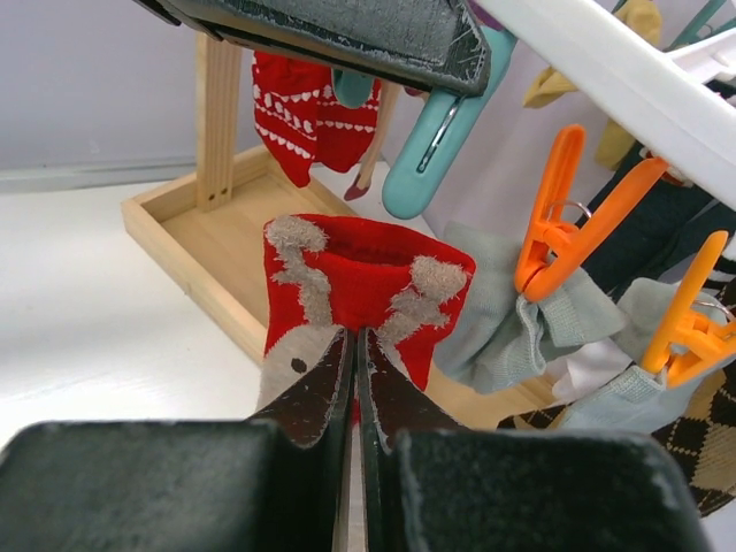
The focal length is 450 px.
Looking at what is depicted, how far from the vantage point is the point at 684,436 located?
218mm

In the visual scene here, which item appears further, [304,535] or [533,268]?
[533,268]

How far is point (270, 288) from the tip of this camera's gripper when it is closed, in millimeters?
37

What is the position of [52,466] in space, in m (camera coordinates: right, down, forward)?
(-0.023, 0.014, 0.032)

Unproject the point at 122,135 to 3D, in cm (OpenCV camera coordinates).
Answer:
(-36.1, -21.3, 65.6)

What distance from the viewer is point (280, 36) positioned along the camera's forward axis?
10.9 centimetres

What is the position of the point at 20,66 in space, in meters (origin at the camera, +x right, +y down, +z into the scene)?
(-0.420, -0.258, 0.538)

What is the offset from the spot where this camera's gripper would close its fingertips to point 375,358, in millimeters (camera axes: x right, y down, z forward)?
(6, 0, -35)

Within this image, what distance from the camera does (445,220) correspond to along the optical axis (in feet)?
2.297

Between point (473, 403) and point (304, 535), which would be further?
point (473, 403)

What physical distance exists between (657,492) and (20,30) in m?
0.705

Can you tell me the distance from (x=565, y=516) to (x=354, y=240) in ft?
0.408

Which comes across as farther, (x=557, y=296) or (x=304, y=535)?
(x=557, y=296)

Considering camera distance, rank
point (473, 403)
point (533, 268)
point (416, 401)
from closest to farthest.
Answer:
point (416, 401), point (533, 268), point (473, 403)

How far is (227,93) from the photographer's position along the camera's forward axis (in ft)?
1.613

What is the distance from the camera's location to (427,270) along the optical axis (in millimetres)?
141

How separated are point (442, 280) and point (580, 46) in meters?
0.072

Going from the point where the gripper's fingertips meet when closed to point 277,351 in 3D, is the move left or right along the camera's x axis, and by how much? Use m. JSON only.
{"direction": "left", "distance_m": 0.030}

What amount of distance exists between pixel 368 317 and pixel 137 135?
65.9 cm

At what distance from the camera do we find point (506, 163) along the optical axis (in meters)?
0.573

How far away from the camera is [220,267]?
1.840ft

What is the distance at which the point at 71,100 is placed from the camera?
59.1 centimetres

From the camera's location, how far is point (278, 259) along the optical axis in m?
0.147

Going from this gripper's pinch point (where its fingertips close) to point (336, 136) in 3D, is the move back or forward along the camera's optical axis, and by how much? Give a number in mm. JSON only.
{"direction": "forward", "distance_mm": 280}

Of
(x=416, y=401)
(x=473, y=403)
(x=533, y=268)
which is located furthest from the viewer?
(x=473, y=403)

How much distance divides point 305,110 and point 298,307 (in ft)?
0.854

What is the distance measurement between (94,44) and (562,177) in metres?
0.627
